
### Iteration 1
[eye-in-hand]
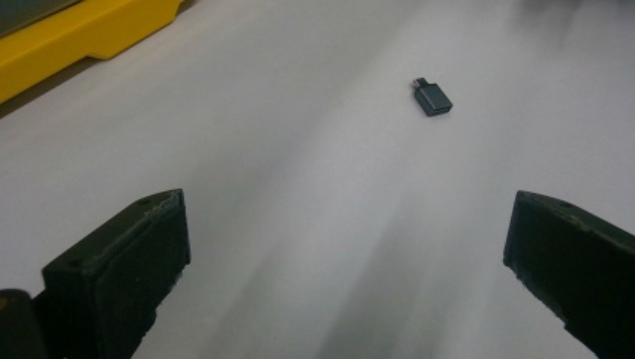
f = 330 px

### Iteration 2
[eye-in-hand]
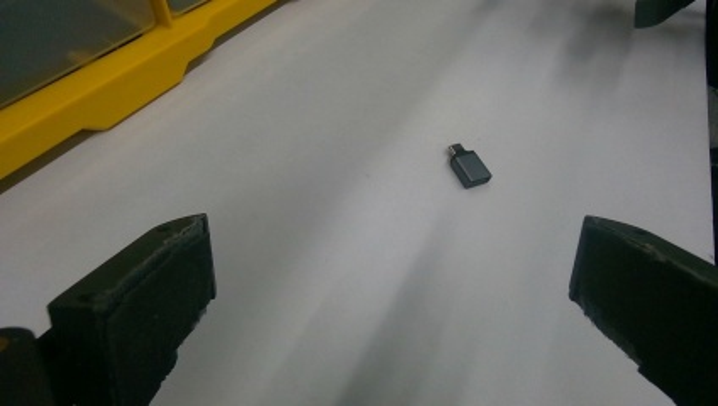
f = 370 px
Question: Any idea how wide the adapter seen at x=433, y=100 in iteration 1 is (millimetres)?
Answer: 16 mm

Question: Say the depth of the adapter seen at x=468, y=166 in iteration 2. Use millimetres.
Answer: 190 mm

